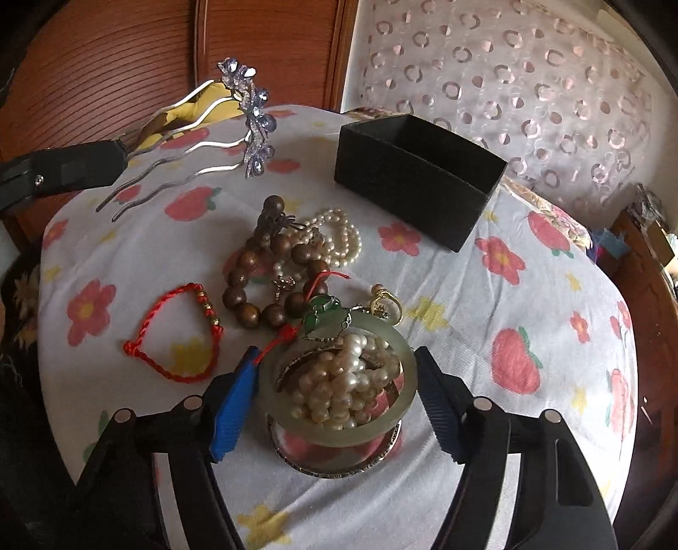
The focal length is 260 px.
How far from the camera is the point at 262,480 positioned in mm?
88

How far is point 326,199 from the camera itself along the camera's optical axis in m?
0.211

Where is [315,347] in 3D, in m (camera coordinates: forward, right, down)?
(0.113, -0.010, 0.027)

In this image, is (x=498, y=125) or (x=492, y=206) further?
(x=498, y=125)

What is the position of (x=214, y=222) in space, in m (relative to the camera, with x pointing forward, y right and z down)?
(0.180, -0.095, -0.049)

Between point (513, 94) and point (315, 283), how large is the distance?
2.040 metres

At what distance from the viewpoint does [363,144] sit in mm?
175

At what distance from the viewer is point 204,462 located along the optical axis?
5.0 centimetres

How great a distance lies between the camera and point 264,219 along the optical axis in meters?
0.155

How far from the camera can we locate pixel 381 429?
0.087 m

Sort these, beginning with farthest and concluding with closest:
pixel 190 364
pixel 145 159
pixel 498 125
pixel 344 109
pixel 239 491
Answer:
pixel 344 109
pixel 498 125
pixel 145 159
pixel 190 364
pixel 239 491

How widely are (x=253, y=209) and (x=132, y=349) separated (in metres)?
0.137

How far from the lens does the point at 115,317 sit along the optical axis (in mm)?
121

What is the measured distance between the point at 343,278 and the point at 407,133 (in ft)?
0.676

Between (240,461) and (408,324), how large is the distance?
0.379 feet

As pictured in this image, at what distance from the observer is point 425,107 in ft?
5.226

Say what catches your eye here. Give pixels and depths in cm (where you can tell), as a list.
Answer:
- brown bead bracelet (250, 275)
- flowery bed sheet (519, 359): 13.8 cm
- thin silver ring (339, 470)
- green pendant (311, 322): 12.1 cm
- red cord bracelet (170, 339)
- pale green bangle (335, 436)

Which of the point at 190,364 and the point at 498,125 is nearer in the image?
the point at 190,364
